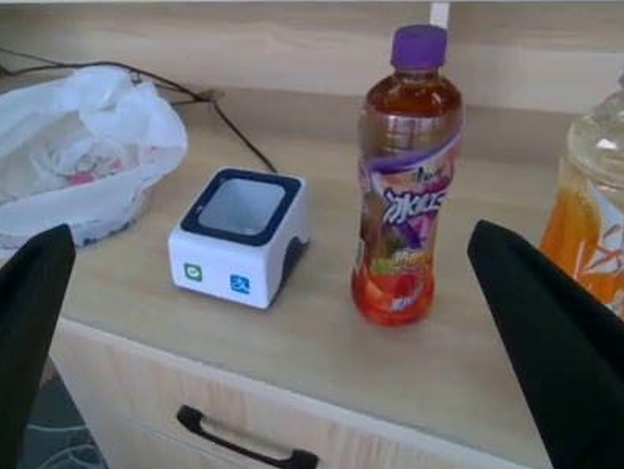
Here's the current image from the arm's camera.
Operator: Let me know the depth of the bag at x=54, y=157. [centimetres] Just the number.
Robot: 68.0
Operator: Compared to 3 centimetres, is the bottle at x=413, y=110 wider?
Robot: Yes.
Operator: how far the bottle at x=413, y=110 from the bag at x=54, y=157
[centimetres] Just the number.
Robot: 52.5
